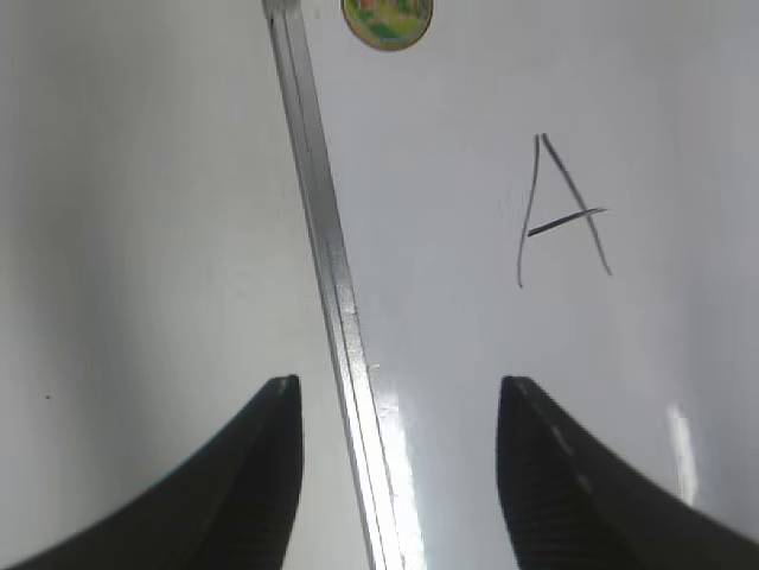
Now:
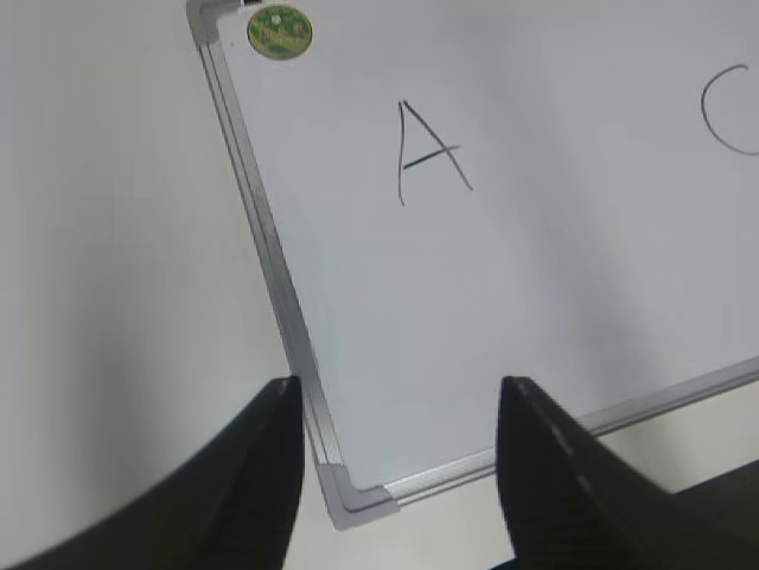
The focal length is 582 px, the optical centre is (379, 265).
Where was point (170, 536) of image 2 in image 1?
on the gripper
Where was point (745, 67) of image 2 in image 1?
out of view
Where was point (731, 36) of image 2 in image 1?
out of view
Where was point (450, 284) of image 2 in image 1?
hidden
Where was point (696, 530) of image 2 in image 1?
on the gripper
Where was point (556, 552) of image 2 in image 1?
on the gripper
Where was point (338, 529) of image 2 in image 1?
out of view
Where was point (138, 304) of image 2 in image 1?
hidden
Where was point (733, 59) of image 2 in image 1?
out of view
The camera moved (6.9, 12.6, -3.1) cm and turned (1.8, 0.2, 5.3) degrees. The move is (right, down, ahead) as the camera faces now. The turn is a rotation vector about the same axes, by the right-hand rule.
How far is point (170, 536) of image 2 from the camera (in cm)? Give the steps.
Match in image 1: it moves with the camera, so can't triangulate
Estimated depth ≈ 6.7 cm
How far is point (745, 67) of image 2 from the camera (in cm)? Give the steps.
Match in image 1: out of view, so can't triangulate
Estimated depth ≈ 43.5 cm
